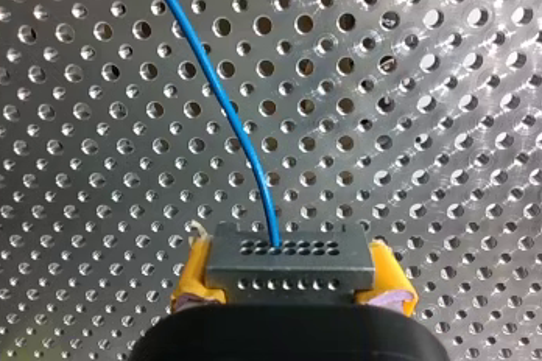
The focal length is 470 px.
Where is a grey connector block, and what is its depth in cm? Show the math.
Location: (312, 271)
Edges: (207, 263), (373, 263)
Apparent size = 373 - 207 = 166 px
True size ~ 4.4 cm
Distance = focal length * true size / apparent size = 470 * 4.4 / 166 = 12.5 cm
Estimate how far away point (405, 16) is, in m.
0.22
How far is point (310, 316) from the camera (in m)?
0.09
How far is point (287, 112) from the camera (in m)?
0.24
